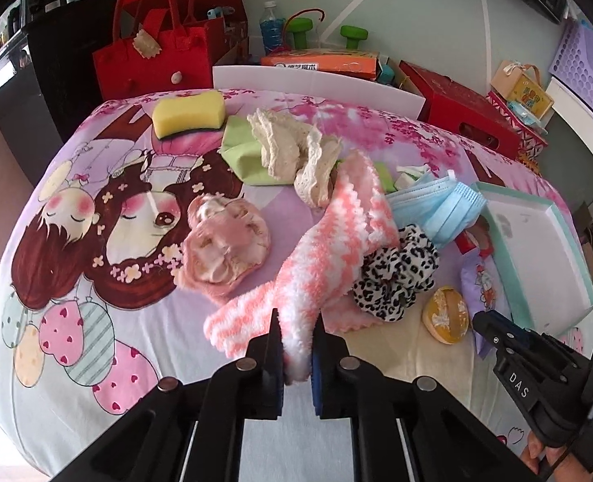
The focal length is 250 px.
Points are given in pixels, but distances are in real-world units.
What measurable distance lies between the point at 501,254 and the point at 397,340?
0.178 metres

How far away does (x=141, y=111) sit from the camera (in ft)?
1.016

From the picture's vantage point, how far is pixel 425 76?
18.69 inches

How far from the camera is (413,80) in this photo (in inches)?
19.35

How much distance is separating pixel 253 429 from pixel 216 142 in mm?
296

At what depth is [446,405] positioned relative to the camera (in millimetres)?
50

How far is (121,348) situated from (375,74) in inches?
20.76

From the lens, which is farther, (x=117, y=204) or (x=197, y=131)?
(x=197, y=131)

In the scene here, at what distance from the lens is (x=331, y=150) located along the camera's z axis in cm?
20.2

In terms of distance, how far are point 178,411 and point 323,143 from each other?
206mm

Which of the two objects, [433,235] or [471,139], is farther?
[471,139]

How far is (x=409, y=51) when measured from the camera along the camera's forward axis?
526 millimetres

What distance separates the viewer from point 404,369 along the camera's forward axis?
166 mm

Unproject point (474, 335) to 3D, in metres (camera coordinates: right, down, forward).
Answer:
(0.172, 0.088, 0.184)

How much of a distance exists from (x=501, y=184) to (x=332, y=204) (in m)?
0.381

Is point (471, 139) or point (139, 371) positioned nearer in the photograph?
point (139, 371)

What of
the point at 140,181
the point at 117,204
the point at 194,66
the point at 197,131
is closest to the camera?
the point at 117,204

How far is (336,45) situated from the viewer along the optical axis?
1.783ft

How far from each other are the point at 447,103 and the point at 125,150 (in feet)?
1.999

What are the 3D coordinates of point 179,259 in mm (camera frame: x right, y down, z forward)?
(-98, 14, 193)

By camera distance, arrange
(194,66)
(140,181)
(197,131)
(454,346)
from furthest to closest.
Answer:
(194,66) > (197,131) > (140,181) > (454,346)

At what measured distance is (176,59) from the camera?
1.135ft

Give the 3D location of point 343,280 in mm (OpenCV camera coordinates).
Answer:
(24, 20, 127)
